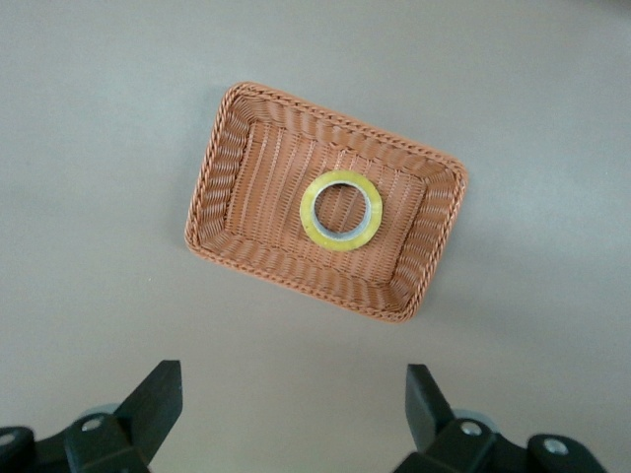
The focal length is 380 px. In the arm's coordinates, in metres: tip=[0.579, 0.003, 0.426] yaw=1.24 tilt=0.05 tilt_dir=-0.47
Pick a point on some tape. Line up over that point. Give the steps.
Tape: pixel (331, 240)
Where the gripper would land: (313, 243)
Gap right in the image ≈ 0.026 m
Gap up in the image ≈ 0.010 m
Image right, in the arm's axes = (cos(yaw), sin(yaw)) = (cos(1.24), sin(1.24)) = (0.325, 0.946)
Image up, in the arm's axes = (-sin(yaw), cos(yaw)) = (-0.946, 0.325)
Move = gap right × image right + gap up × image up = 0.026 × (0.325, 0.946) + 0.010 × (-0.946, 0.325) = (-0.001, 0.028) m
Goal = tip + move = (0.579, 0.003) + (-0.001, 0.028) = (0.578, 0.031) m
Distance to move = √((-0.001)² + 0.028²) = 0.028 m
Already lined up (within 0.02 m)? 0.028 ≥ 0.02, so no
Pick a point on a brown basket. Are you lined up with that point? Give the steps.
Brown basket: pixel (274, 140)
Where the gripper would land: (313, 243)
Gap right in the image ≈ -0.054 m
Gap up in the image ≈ 0.154 m
Image right, in the arm's axes = (cos(yaw), sin(yaw)) = (cos(1.24), sin(1.24)) = (0.325, 0.946)
Image up, in the arm's axes = (-sin(yaw), cos(yaw)) = (-0.946, 0.325)
Move = gap right × image right + gap up × image up = -0.054 × (0.325, 0.946) + 0.154 × (-0.946, 0.325) = (-0.163, -0.001) m
Goal = tip + move = (0.579, 0.003) + (-0.163, -0.001) = (0.416, 0.002) m
Distance to move = √((-0.163)² + (-0.001)²) = 0.163 m
Lined up (within 0.02 m)? 0.163 ≥ 0.02, so no
